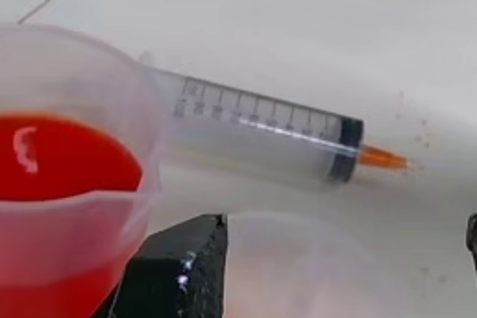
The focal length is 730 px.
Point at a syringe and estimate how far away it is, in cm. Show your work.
Location: (220, 122)
Opposite edges: (270, 167), (285, 102)
Apparent size = sqrt((285 - 270)^2 + (167 - 102)^2) = 67 px
Actual size: about 3.6 cm
Distance from the camera = focal length * actual size / apparent size = 730 * 3.6 / 67 = 39.2 cm
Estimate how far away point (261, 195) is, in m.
0.386
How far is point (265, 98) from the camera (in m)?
0.384
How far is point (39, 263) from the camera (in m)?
0.221
